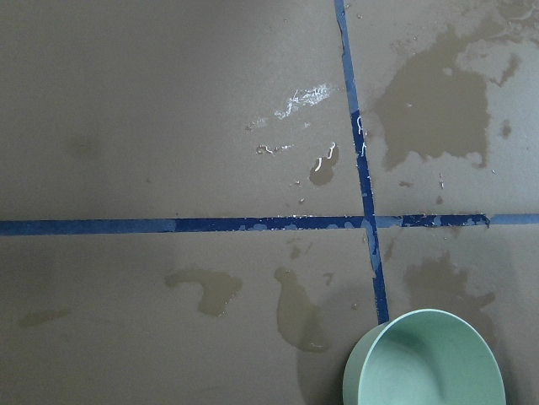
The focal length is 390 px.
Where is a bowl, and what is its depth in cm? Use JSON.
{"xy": [425, 358], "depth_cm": 30.9}
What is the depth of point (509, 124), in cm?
40.3
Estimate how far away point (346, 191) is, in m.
0.329
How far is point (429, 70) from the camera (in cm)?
38.7
